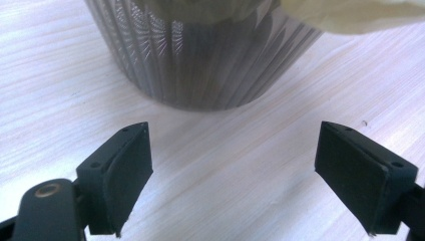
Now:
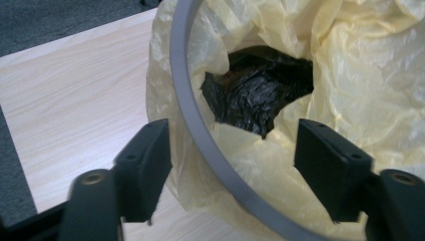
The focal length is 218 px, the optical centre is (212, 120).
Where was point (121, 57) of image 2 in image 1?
out of view
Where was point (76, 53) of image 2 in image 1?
out of view
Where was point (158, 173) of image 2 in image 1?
on the gripper
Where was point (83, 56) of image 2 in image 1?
out of view
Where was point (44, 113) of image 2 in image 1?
out of view
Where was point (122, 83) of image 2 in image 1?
out of view
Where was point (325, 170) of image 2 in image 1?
on the gripper
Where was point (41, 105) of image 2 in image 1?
out of view
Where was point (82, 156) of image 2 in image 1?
out of view
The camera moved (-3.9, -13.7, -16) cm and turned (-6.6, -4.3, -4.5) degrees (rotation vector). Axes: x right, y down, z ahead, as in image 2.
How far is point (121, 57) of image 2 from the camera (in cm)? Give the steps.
Same point in image 1: out of view, so can't triangulate
Depth ≈ 37.3 cm
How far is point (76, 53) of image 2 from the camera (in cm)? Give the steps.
Same point in image 1: out of view, so can't triangulate
Depth ≈ 36.4 cm
